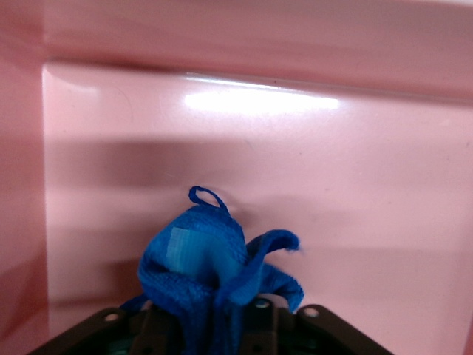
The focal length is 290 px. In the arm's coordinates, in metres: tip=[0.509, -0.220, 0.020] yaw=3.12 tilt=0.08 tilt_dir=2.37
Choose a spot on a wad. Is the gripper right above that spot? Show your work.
Wad: pixel (211, 258)
Where the gripper would land: (219, 267)
Offset right in the image: about -0.003 m
Offset up in the image: about 0.030 m
Image right, in the arm's axes = (cos(yaw), sin(yaw)) = (cos(3.12), sin(3.12)) = (-1.000, 0.022)
Image up, in the arm's axes = (-sin(yaw), cos(yaw)) = (-0.022, -1.000)
Move = offset right * image right + offset up * image up = -0.003 * (-1.000, 0.022) + 0.030 * (-0.022, -1.000) = (0.002, -0.030) m
Target = tip + move = (0.509, -0.220) + (0.002, -0.030) = (0.511, -0.250) m
Distance to move = sqrt(0.002^2 + (-0.030)^2) = 0.030 m
Lined up (within 0.02 m)? 0.030 >= 0.02, so no
